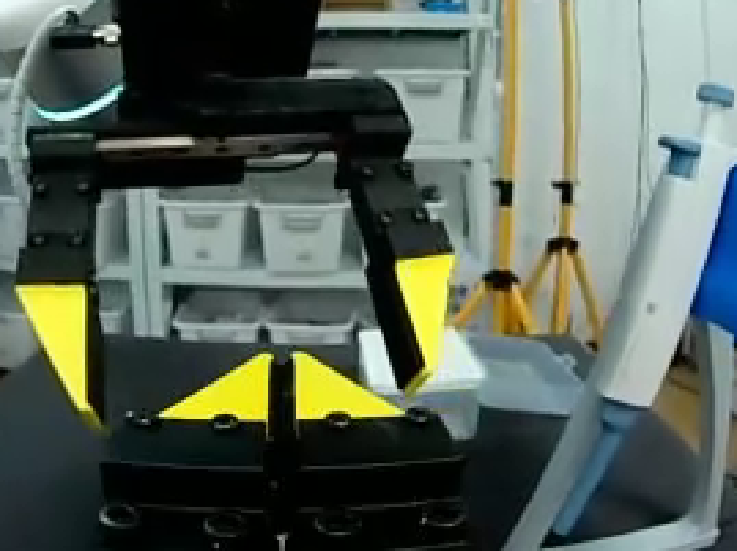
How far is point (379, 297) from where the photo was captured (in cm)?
17.7

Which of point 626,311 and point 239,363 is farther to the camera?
point 239,363

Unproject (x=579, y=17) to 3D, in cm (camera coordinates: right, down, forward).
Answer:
(95.5, -105.9, 222.1)

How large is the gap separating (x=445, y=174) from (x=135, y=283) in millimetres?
1243

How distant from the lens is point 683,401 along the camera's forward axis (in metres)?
2.025

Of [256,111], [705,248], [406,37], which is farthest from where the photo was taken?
[406,37]

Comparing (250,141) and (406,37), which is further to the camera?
(406,37)

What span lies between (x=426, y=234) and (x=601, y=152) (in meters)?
2.469

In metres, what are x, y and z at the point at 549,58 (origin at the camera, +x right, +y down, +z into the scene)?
(0.784, -0.867, 2.230)

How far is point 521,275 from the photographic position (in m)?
2.432

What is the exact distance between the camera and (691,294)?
0.227 meters

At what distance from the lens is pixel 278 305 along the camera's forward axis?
217.2cm

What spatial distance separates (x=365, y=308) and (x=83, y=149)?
6.627 feet

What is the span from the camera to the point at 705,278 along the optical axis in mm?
230

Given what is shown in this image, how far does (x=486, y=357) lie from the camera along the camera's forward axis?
2.094 feet

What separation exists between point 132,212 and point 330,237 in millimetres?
663

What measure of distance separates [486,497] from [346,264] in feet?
5.061

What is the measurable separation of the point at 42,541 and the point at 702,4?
9.916 feet

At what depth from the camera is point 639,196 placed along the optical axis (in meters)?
2.434

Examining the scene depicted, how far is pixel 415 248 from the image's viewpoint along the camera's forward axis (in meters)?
0.173

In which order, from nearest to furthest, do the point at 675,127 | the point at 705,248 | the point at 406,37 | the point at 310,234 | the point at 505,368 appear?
the point at 705,248, the point at 505,368, the point at 310,234, the point at 406,37, the point at 675,127

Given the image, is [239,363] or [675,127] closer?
[239,363]

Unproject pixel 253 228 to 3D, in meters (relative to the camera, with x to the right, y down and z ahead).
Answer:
(-0.389, -0.156, 1.933)
